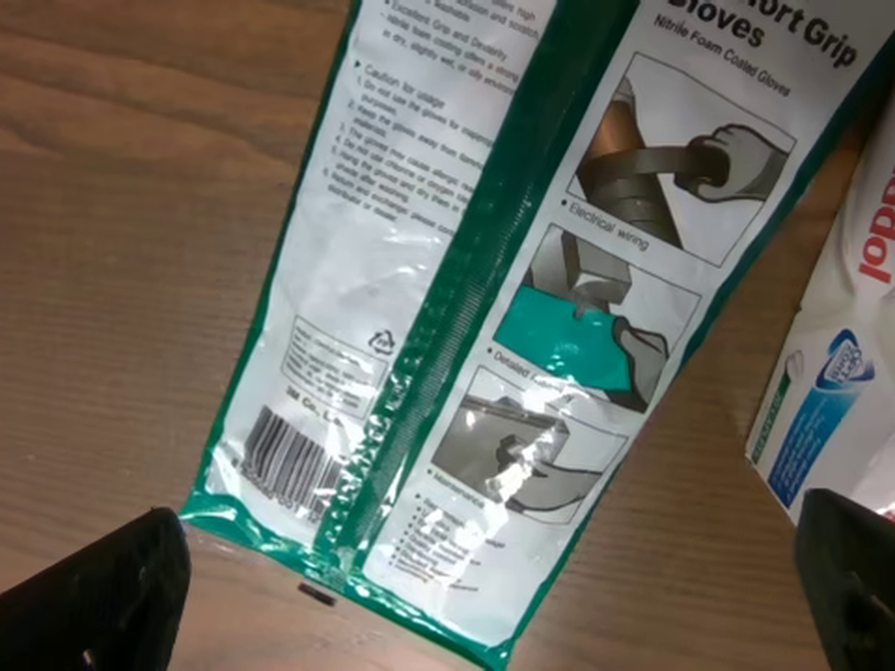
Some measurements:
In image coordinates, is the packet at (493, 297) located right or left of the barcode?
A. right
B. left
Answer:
A. right
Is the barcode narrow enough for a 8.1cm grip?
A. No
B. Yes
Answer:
B. Yes
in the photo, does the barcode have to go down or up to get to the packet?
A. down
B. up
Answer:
B. up
